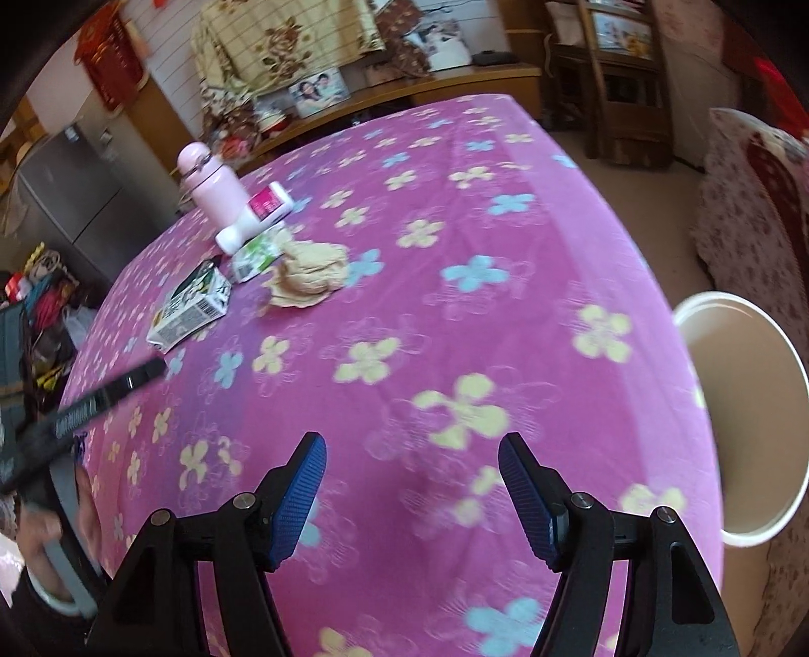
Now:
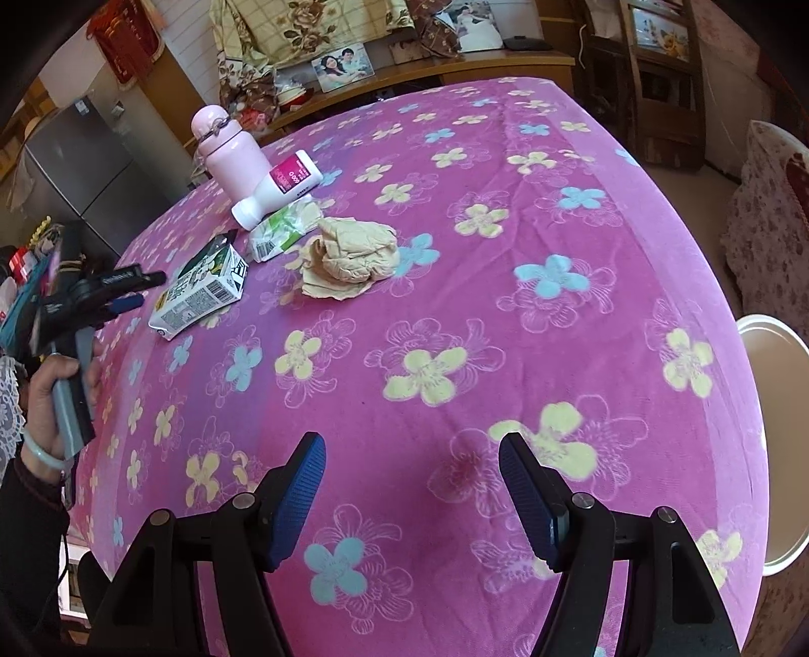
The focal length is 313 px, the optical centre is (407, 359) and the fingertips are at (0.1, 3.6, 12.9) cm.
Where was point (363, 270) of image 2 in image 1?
[318, 282]
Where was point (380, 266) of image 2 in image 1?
[333, 278]
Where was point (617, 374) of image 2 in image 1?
[528, 347]
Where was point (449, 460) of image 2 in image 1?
[383, 425]
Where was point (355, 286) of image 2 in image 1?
[314, 296]
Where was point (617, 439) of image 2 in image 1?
[529, 402]
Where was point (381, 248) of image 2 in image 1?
[332, 263]
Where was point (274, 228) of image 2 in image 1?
[252, 253]
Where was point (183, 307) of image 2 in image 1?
[177, 323]
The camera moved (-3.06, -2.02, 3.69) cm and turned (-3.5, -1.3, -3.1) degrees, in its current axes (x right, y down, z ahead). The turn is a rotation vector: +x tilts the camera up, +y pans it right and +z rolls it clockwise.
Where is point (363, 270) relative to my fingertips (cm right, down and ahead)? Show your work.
In image 1: (318, 282)
Lens distortion: too large to triangulate
Depth: about 18.0 cm
Right of the camera: about -2.7 cm
Down from the camera: about -5.3 cm
Offset = (right, down, depth) - fingertips = (-2.7, -5.3, 18.0) - (0.1, 3.6, 12.9) = (-2.8, -8.9, 5.1) cm
Would closing now pinch that exact spot? no
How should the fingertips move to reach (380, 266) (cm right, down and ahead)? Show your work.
In image 1: (333, 278)
Lens distortion: too large to triangulate
Depth: about 18.5 cm
Right of the camera: about -1.6 cm
Down from the camera: about -5.7 cm
Offset = (right, down, depth) - fingertips = (-1.6, -5.7, 18.5) - (0.1, 3.6, 12.9) = (-1.7, -9.3, 5.6) cm
Would closing now pinch that exact spot? no
